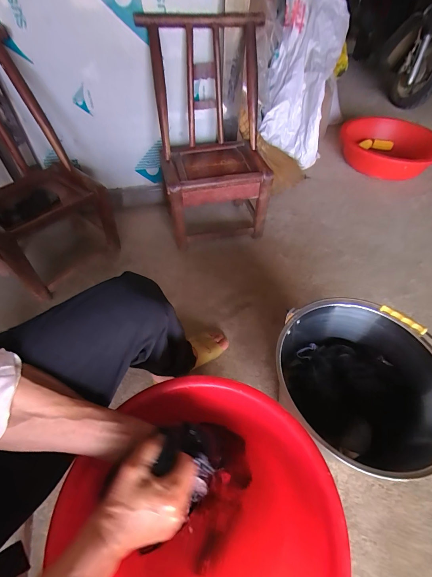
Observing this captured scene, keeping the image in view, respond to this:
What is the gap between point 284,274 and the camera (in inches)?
41.90

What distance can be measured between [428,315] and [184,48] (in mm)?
1144

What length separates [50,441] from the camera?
1.121 ft

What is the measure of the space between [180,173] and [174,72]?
1.030 ft

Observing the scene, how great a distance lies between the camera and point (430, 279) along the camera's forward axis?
1049 mm

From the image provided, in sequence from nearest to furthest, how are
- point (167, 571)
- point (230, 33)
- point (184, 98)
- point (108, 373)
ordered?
point (108, 373), point (167, 571), point (230, 33), point (184, 98)

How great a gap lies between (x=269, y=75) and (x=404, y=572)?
1.588m

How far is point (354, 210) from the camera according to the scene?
1308mm

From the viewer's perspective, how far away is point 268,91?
3.967 ft

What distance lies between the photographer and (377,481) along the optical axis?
654mm

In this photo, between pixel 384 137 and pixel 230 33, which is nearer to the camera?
pixel 230 33

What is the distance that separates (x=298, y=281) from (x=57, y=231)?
957 millimetres

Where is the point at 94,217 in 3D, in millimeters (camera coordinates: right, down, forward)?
(-477, -277, 1087)

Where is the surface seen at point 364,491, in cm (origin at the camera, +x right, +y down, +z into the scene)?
(34.4, 47.0, 64.5)

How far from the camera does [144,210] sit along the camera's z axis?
1245mm

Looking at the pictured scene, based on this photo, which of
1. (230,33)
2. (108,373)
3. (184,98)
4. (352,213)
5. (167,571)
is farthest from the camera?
(352,213)

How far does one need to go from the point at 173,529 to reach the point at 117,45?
3.642 ft

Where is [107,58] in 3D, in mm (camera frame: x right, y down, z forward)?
(-323, -680, 824)

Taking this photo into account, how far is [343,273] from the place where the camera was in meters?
1.067

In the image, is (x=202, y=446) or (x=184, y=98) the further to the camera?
(x=184, y=98)

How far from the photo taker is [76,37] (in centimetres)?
79.2

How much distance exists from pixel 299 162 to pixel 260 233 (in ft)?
1.802
